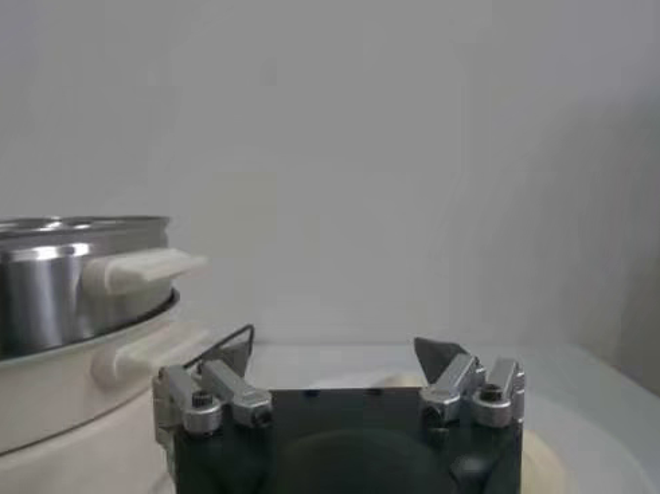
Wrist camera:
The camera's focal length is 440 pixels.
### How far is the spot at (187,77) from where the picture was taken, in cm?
68.3 centimeters

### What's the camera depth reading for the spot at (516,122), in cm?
66.8 centimeters

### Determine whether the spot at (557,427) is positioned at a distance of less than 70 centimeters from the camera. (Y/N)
Y

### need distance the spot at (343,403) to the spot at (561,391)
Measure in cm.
46.9 centimeters

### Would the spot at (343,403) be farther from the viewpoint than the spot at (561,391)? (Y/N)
N

